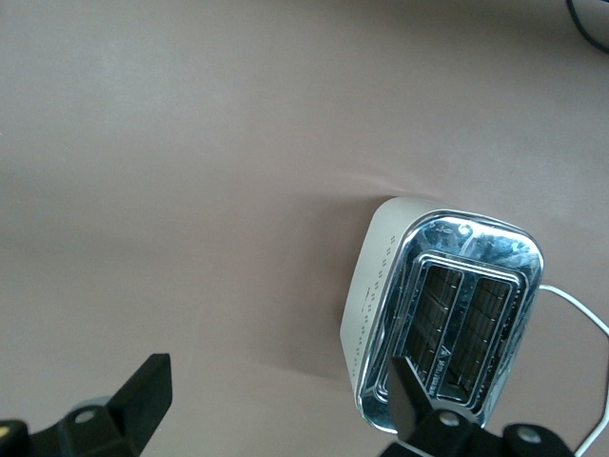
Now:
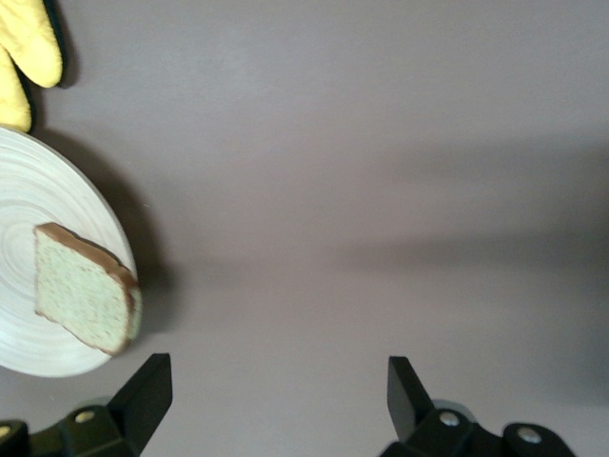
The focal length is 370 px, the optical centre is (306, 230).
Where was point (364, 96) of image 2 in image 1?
[185, 117]
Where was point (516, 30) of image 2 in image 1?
[277, 113]
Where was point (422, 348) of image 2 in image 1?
[181, 300]
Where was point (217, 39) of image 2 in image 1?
[100, 44]
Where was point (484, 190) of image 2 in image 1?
[243, 200]
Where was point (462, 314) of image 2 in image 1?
[213, 281]
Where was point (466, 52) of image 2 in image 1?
[249, 114]
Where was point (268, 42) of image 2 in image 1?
[134, 61]
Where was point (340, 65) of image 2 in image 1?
[175, 92]
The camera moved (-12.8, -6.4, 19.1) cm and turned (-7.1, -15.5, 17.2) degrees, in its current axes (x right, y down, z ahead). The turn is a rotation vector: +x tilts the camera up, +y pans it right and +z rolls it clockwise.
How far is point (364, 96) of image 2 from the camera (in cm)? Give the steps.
Same point in image 1: (185, 117)
Lens distortion: small
Corrected for the turn = (185, 117) rotated by (7.1, 15.5, -17.2) degrees = (252, 100)
Disparity in x = 252 - 364 = -112 px
Pixels from centre = 252 - 306 = -54 px
Depth = (focal length · move right - pixels from centre · move ahead) / disparity = (370 · (-12.8) - (-54) · 19.1) / (-112) = (-4736 - (-1031.4)) / (-112) = -3704.6 / (-112) = 33.1 cm
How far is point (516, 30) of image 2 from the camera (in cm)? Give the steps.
Same point in image 1: (277, 113)
Lens distortion: small
Corrected for the turn = (277, 113) rotated by (7.1, 15.5, -17.2) degrees = (335, 60)
Disparity in x = 335 - 516 = -181 px
Pixels from centre = 335 - 306 = 29 px
Depth = (focal length · move right - pixels from centre · move ahead) / disparity = (370 · (-12.8) - 29 · 19.1) / (-181) = (-4736 - 553.9) / (-181) = -5289.9 / (-181) = 29.2 cm
